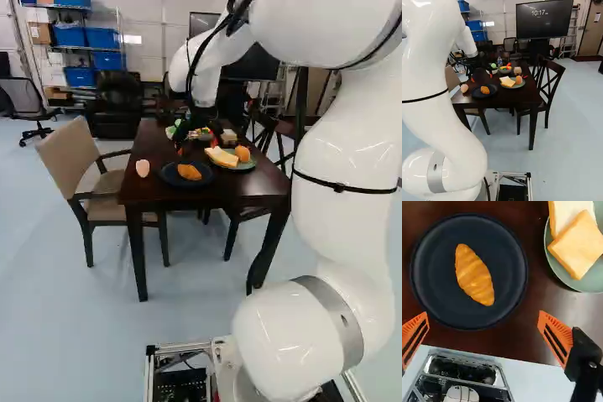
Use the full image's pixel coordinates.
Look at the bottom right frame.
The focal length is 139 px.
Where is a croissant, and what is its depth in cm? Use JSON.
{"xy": [474, 275], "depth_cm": 27.7}
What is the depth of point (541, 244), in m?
0.338
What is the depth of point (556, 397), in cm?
115.2
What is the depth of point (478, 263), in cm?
28.2
